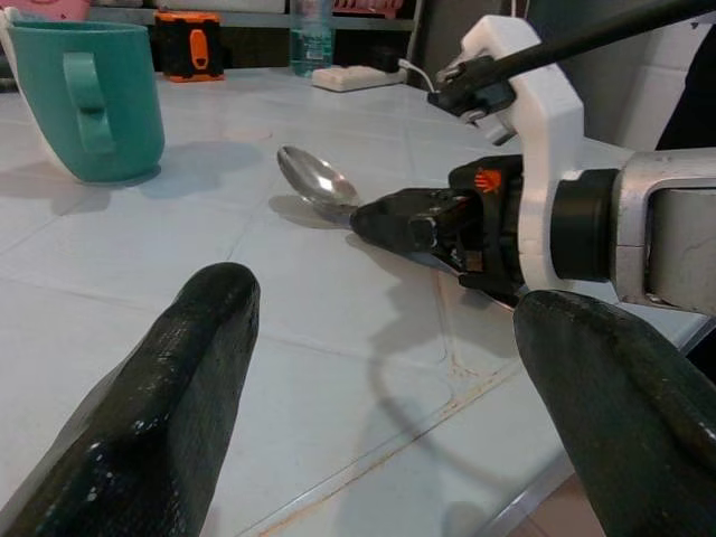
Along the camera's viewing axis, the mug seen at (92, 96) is 0.26 m out.
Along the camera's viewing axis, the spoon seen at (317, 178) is 0.29 m out.
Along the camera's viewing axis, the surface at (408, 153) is 0.43 m out.
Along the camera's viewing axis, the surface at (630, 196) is 0.16 m out.
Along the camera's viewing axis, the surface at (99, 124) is 0.27 m out.
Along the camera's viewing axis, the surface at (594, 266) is 0.18 m out.
